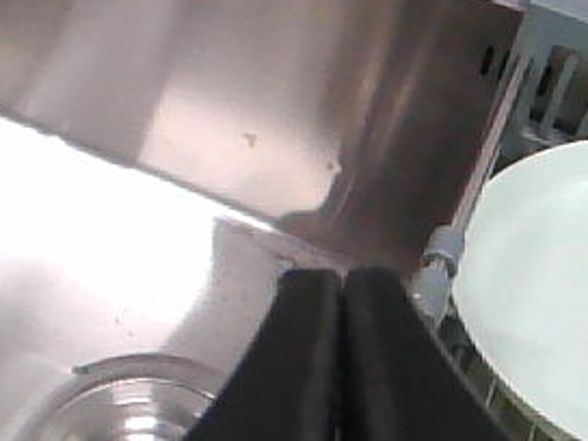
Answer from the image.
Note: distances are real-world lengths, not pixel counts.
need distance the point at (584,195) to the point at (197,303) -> About 21.5 cm apart.
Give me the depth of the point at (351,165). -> Somewhere near 55.6 cm.
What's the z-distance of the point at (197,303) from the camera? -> Around 56.8 cm.
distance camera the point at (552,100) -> The point at (552,100) sits about 47.2 cm away.
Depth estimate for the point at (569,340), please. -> 39.6 cm, roughly.
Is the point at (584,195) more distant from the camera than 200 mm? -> yes
